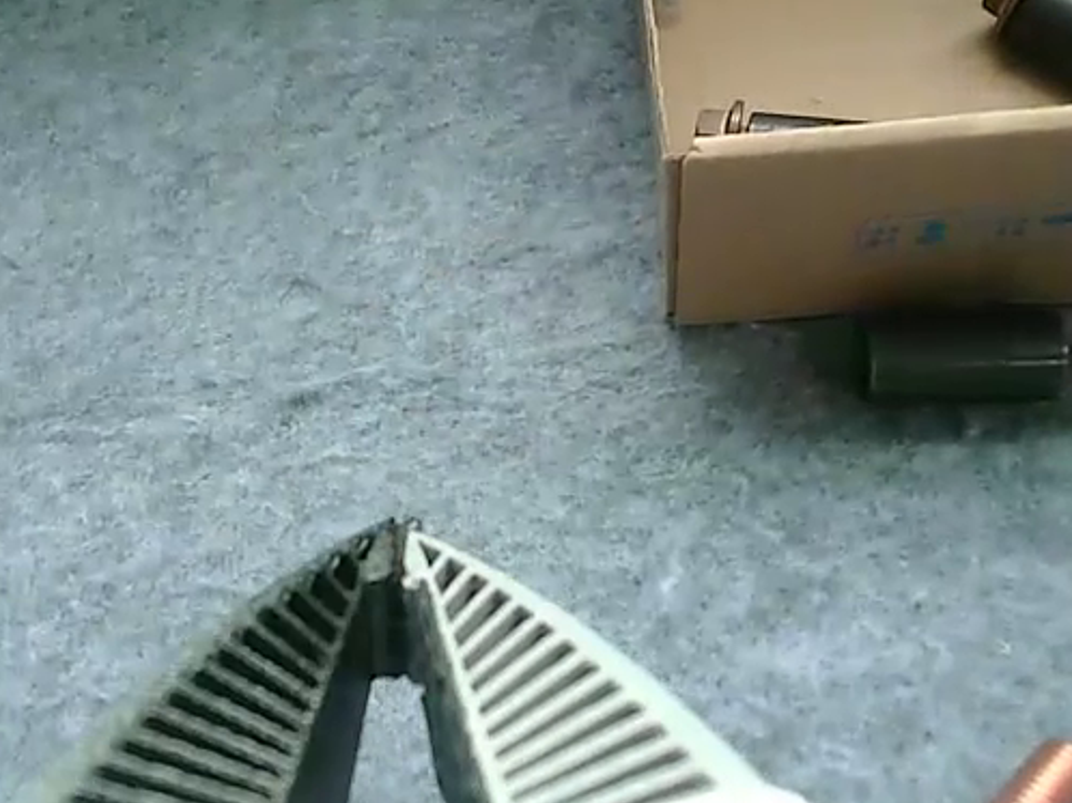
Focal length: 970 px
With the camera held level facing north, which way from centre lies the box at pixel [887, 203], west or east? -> east
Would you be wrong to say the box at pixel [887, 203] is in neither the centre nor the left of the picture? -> no
